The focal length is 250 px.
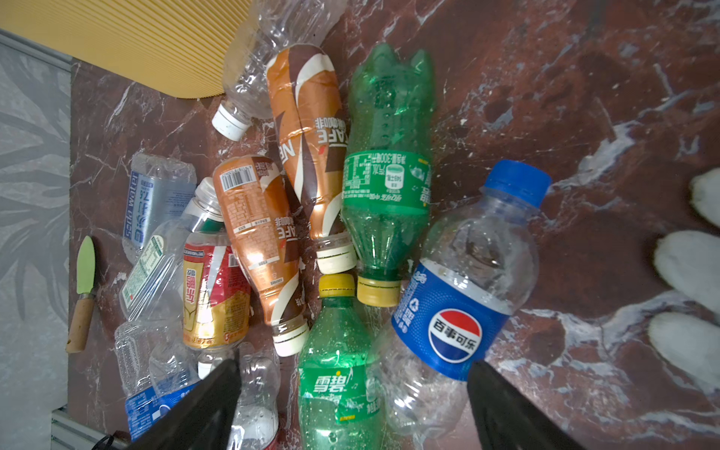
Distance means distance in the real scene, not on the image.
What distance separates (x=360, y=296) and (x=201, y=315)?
15.6 cm

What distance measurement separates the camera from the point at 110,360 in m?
0.422

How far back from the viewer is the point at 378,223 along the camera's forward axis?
0.158 meters

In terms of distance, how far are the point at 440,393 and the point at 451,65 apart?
21.4 cm

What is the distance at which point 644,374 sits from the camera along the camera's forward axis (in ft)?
0.465

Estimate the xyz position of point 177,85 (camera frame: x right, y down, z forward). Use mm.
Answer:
(-212, -163, 311)

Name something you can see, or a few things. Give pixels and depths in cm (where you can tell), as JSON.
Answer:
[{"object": "marble floor", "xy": [584, 98], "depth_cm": 15.9}, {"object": "white glove", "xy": [693, 273]}, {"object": "blue-labelled cola bottle", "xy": [459, 296], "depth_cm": 13.2}, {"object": "green bottle", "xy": [335, 374], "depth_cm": 17.3}]

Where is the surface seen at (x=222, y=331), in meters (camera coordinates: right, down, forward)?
(-0.120, 0.091, 0.237)

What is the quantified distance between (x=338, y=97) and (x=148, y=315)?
0.940 feet

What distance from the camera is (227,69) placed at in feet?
0.748

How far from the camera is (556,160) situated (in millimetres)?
164

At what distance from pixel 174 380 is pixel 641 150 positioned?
0.397 metres

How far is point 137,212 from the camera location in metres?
0.292

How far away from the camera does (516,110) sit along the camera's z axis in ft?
0.576

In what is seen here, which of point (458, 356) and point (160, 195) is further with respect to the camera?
point (160, 195)

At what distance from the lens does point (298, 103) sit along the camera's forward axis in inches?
7.33

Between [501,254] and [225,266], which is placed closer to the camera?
[501,254]

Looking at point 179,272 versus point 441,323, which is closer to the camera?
point 441,323
